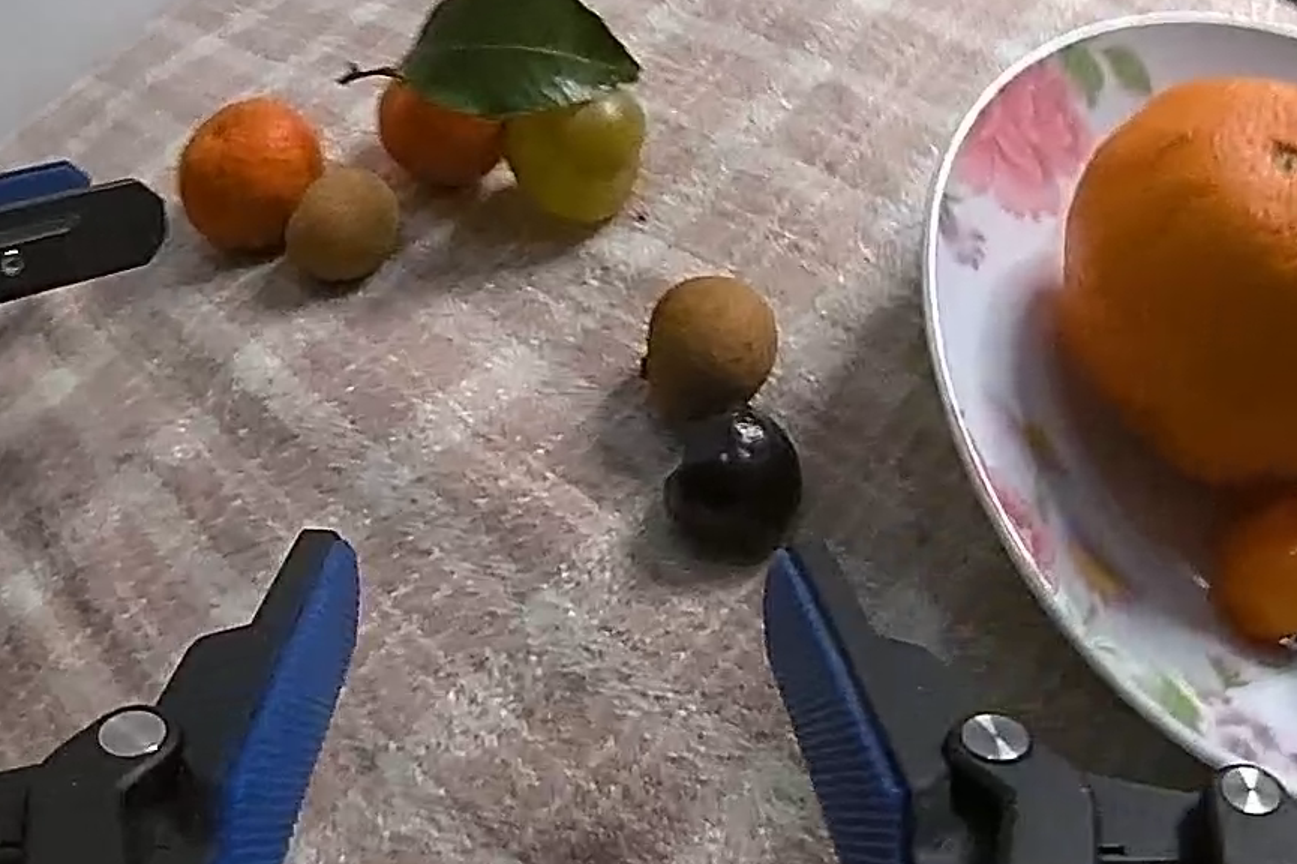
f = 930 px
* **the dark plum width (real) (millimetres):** 22
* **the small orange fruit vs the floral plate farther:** floral plate
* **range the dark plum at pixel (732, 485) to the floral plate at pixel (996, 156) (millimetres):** 83
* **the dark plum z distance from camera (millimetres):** 150
